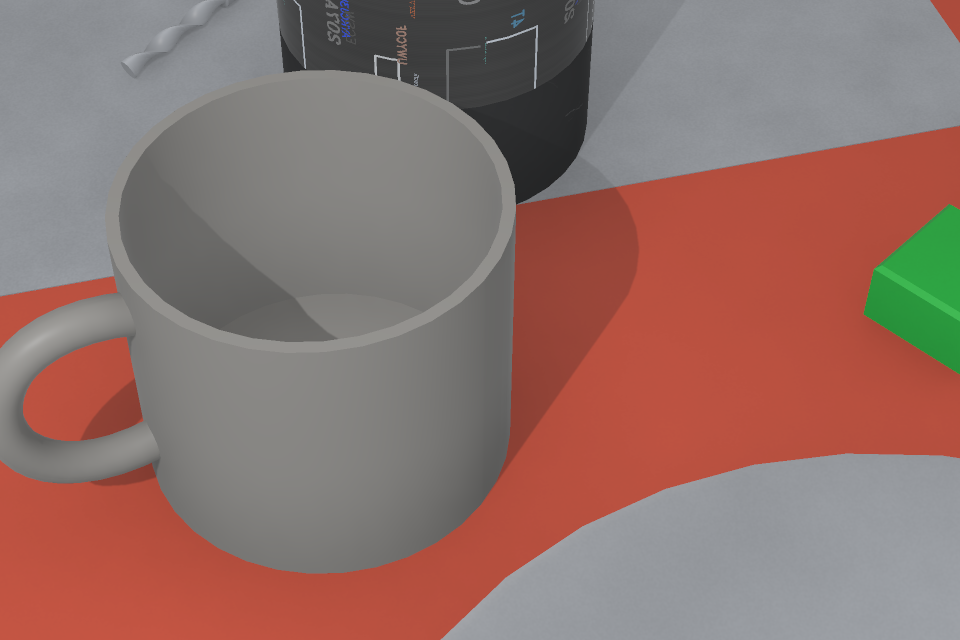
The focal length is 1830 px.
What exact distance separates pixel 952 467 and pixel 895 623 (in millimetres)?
41

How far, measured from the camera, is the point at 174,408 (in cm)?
40.3

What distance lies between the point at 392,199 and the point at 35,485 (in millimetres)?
112

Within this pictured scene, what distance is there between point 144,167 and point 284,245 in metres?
0.06

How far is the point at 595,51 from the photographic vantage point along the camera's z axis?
22.12 inches

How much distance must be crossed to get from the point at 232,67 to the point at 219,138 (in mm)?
126

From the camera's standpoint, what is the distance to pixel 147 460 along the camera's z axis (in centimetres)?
42.9

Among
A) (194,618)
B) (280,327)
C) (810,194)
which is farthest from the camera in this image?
(810,194)

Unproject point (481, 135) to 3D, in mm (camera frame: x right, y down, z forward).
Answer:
(0, -42, 418)

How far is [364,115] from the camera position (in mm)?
439

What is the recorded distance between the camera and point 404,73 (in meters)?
0.47

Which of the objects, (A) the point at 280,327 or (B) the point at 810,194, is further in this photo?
(B) the point at 810,194

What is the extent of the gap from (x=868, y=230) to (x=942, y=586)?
12.8 cm

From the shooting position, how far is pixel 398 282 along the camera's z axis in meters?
0.48

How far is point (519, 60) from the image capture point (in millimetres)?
477

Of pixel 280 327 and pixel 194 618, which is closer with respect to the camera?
pixel 194 618

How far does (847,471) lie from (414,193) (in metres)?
0.12

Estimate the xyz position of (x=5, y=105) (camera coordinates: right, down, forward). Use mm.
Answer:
(-141, -64, 543)

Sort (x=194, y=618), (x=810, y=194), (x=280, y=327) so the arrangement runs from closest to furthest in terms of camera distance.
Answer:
(x=194, y=618)
(x=280, y=327)
(x=810, y=194)

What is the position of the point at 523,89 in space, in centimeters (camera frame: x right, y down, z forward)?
(1.2, -6.1, 48.5)

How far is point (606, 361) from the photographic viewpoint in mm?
475

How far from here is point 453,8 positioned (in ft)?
1.50
